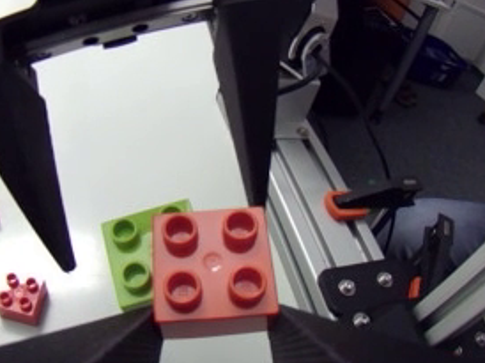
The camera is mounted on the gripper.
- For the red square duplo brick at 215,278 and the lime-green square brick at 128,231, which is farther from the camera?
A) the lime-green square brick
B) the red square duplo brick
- A)
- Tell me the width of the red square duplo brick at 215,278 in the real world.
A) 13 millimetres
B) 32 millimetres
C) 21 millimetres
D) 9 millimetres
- B)
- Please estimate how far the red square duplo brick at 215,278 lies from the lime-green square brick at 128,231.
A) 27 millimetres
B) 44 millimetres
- B)
